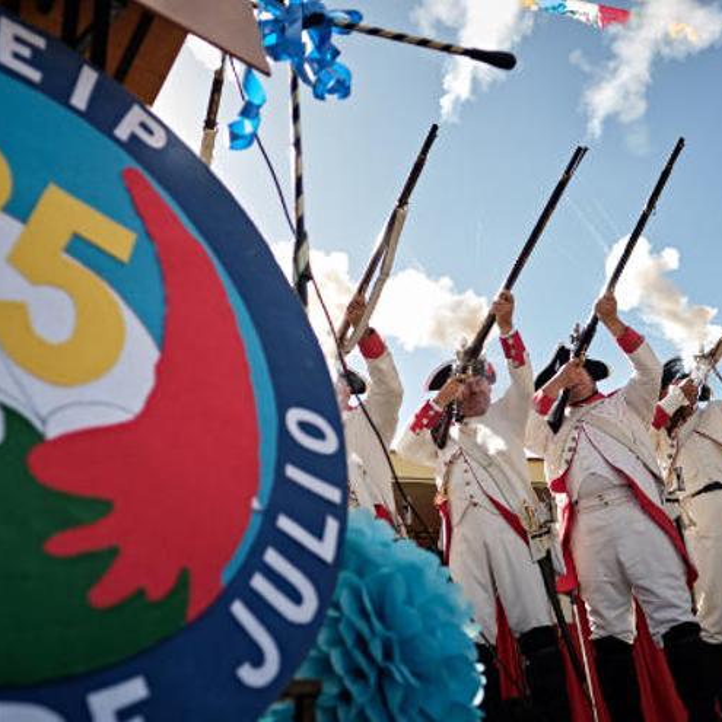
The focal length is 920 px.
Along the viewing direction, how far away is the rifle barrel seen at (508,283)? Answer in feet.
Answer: Approximately 11.5 feet.
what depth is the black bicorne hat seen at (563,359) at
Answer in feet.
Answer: About 12.3 feet from the camera.
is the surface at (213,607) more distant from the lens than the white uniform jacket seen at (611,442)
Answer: no
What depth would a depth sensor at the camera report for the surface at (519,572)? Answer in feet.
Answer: Roughly 9.5 feet from the viewpoint.
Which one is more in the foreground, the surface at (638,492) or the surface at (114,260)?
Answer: the surface at (114,260)
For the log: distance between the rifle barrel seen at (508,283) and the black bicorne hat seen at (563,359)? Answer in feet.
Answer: Estimated: 1.5 feet.
